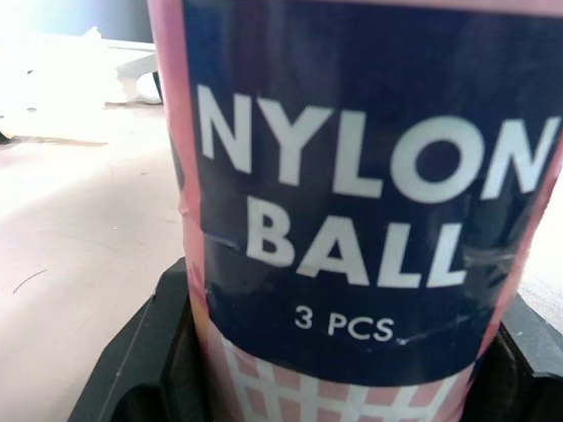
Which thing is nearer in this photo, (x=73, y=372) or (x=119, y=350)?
(x=119, y=350)

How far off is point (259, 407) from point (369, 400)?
0.017 m

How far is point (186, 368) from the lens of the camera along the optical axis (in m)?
0.064

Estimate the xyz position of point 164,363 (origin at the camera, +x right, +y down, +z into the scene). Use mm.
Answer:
(-18, 23, 59)

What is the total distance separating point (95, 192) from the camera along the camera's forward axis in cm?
19.8

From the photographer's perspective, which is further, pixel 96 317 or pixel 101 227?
pixel 101 227

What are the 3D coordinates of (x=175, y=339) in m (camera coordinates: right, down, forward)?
(-0.017, 0.020, 0.063)

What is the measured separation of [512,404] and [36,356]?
0.375ft

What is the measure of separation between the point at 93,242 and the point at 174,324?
0.109 m

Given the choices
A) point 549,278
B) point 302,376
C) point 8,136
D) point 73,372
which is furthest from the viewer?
point 8,136

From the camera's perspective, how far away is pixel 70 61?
327 millimetres

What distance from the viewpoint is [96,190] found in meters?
0.199

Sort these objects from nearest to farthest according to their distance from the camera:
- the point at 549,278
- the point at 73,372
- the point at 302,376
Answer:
the point at 302,376
the point at 73,372
the point at 549,278

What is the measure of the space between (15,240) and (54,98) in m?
0.133

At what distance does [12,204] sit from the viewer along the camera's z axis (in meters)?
0.183

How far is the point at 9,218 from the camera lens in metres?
0.173

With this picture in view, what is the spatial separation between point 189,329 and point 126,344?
0.033 feet

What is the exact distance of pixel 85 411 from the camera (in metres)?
0.057

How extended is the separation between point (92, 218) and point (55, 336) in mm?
71

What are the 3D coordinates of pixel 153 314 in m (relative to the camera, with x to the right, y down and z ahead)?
(-0.022, 0.018, 0.068)

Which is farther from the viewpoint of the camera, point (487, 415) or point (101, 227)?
point (101, 227)

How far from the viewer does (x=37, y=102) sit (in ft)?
0.812

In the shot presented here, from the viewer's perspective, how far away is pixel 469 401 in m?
0.068
